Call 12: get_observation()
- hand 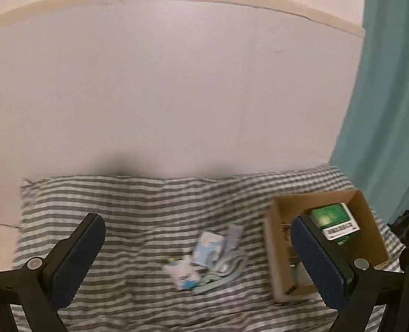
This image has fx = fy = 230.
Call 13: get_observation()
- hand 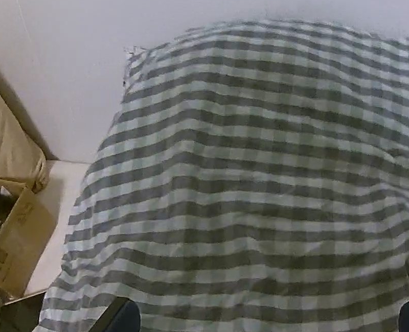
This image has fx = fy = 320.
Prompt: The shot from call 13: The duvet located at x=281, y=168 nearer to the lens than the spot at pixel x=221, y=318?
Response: no

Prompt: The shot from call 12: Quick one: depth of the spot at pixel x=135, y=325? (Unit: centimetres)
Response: 32.0 cm

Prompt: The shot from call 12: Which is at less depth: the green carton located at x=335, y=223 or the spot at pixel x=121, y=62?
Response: the spot at pixel x=121, y=62

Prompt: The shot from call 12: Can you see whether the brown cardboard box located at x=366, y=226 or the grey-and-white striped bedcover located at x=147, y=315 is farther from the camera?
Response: the brown cardboard box

